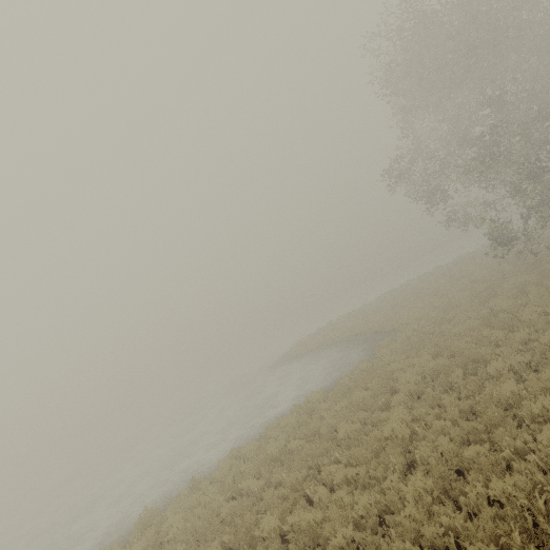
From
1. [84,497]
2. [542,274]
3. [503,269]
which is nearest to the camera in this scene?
[542,274]

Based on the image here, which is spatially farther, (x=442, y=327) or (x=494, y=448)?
(x=442, y=327)

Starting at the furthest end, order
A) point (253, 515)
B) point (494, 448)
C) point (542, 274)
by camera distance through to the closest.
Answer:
point (542, 274)
point (253, 515)
point (494, 448)

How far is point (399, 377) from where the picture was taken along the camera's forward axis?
13.3 metres

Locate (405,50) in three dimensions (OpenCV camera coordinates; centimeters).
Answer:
(764, -1330, 1994)

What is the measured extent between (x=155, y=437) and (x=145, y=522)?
17.1 m

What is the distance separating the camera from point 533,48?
19989mm

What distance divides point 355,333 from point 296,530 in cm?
2112

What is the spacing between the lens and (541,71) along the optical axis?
19879mm

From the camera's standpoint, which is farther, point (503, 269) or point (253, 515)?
point (503, 269)

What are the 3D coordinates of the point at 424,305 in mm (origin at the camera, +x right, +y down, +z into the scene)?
(10277, 2086, 23897)

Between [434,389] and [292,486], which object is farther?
[434,389]

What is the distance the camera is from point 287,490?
30.6ft

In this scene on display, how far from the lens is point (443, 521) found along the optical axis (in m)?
5.66

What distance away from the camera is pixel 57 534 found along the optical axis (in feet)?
52.1

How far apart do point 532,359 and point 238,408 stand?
57.5ft

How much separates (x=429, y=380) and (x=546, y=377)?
3.83m

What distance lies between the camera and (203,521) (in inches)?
371

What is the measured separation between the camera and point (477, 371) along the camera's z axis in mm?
10701

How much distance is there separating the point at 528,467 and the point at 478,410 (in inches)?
107

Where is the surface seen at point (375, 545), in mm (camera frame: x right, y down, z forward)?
(1843, 5006, 6451)

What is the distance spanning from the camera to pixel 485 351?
11437 mm
